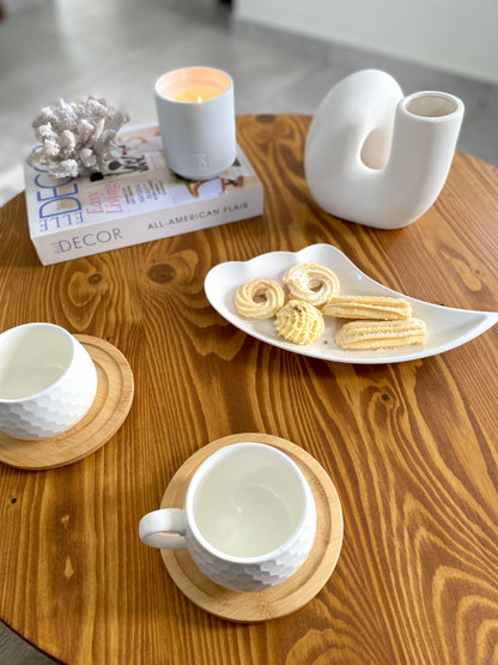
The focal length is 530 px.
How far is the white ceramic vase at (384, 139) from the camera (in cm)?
75.7
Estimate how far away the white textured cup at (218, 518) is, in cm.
46.3
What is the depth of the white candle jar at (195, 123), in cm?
79.2
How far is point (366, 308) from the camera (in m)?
0.653
